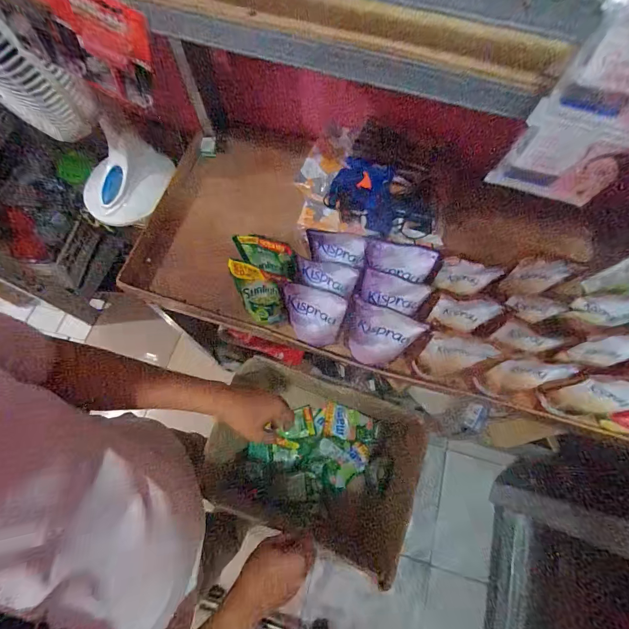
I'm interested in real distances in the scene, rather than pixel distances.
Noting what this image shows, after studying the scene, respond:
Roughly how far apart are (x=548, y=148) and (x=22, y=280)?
4.728ft

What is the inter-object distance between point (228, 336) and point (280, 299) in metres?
0.609

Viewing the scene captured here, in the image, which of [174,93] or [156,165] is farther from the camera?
[156,165]

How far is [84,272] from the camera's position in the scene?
137.1 centimetres

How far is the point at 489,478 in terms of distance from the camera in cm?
124.0

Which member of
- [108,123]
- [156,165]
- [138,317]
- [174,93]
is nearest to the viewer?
[174,93]

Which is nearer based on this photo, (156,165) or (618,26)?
(618,26)

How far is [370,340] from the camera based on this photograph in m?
0.555

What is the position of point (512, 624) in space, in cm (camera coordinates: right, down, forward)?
(61.6, 96.6, 104.0)

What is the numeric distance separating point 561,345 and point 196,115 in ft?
2.719

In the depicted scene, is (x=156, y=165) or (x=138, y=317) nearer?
(x=156, y=165)

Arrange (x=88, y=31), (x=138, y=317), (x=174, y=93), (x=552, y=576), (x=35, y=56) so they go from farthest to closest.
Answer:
(x=138, y=317)
(x=552, y=576)
(x=174, y=93)
(x=35, y=56)
(x=88, y=31)

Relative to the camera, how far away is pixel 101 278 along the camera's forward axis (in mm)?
1414

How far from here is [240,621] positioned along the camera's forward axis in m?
0.410

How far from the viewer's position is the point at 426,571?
3.775 ft

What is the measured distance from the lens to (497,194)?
65.2cm

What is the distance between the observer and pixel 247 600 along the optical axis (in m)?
0.430

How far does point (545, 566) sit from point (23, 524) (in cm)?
141.5

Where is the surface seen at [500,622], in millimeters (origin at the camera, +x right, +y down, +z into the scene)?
(588, 973, 1055)

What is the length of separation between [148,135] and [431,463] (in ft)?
4.859

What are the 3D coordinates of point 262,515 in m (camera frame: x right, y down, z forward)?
(-0.120, 0.460, 0.764)

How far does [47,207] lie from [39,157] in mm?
168

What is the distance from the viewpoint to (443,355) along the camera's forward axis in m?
0.525
